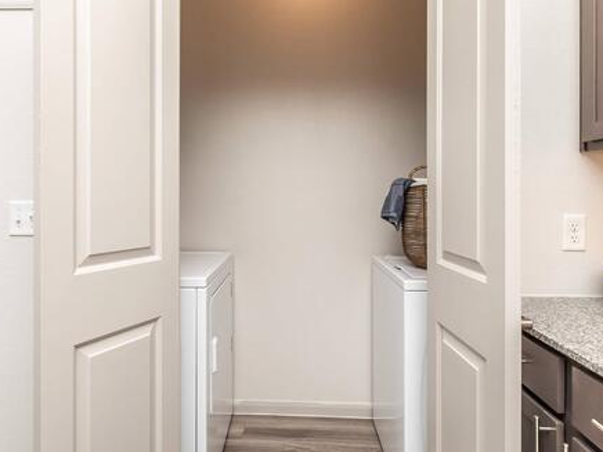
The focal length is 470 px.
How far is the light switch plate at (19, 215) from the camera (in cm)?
163.1
